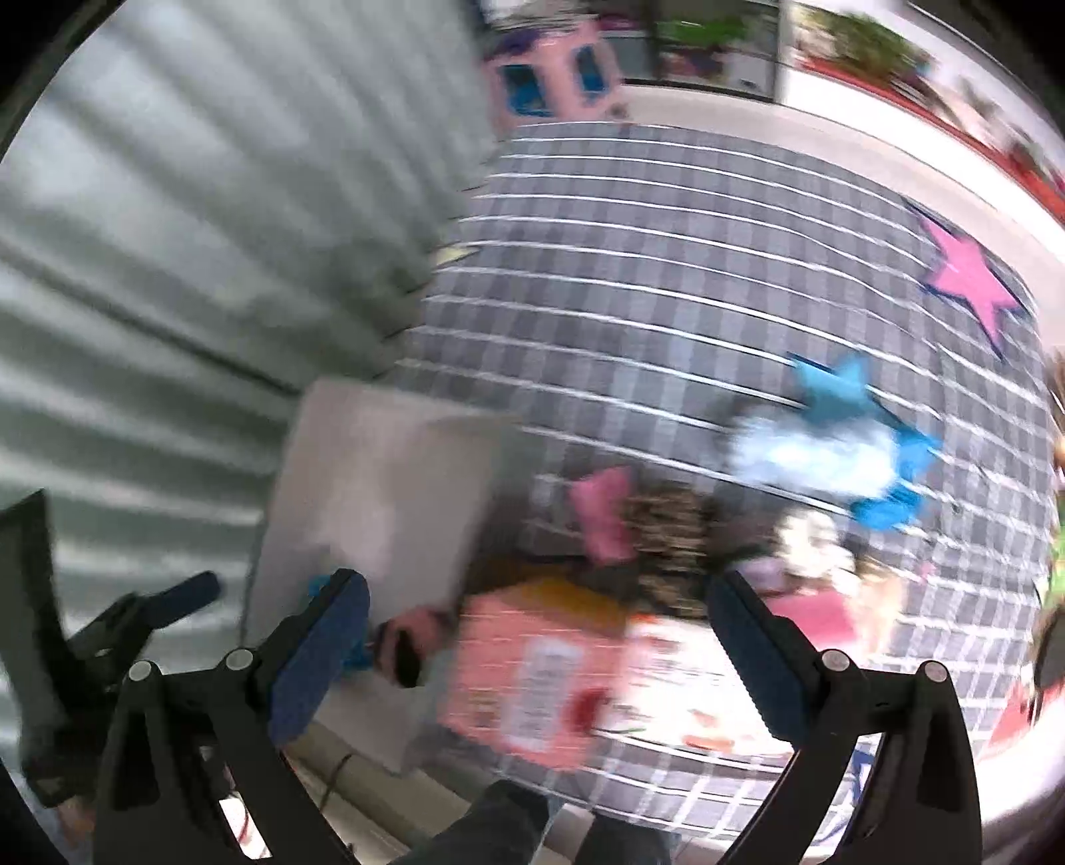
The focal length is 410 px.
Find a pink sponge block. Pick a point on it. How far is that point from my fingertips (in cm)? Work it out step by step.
Where the fingertips would meet: pixel (540, 566), depth ≈ 12.9 cm
Pink sponge block: pixel (597, 497), depth ≈ 31.0 cm
Forward = object depth - fingertip depth = 31.0 - 12.9 = 18.1 cm
Right of the fingertips ≈ 4.5 cm
Down from the fingertips ≈ -0.3 cm
Straight-line distance = √(forward² + right² + down²) = √(18.1² + 4.5² + (-0.3)²) = 18.7 cm
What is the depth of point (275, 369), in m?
0.73
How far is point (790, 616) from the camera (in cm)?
21.1
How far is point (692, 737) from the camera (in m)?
0.21
